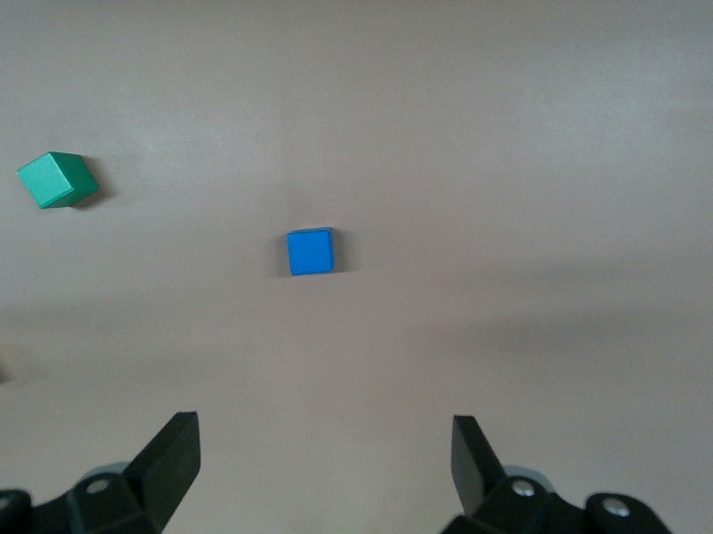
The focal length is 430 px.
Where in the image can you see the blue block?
[311,253]

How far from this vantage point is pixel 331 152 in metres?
0.53

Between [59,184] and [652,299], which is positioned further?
[652,299]

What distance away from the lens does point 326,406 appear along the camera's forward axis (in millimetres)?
591

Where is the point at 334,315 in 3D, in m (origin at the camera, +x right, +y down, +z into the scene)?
(-0.032, 0.061, 0.566)

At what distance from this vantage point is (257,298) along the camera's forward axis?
0.56 meters

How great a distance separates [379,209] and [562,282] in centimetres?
25.4

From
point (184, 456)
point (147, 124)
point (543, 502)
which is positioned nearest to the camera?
point (543, 502)

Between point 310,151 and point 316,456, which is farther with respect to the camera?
point 316,456

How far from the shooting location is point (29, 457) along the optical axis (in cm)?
61.1

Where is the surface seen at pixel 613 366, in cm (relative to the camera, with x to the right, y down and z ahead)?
(34.1, 13.1, 57.4)

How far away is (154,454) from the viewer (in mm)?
121

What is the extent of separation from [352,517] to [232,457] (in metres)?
0.20

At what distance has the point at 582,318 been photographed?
22.12 inches

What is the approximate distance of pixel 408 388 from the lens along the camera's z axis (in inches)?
22.99

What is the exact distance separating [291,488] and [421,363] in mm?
266

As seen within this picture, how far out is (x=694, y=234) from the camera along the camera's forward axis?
21.22 inches

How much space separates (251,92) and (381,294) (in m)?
0.29
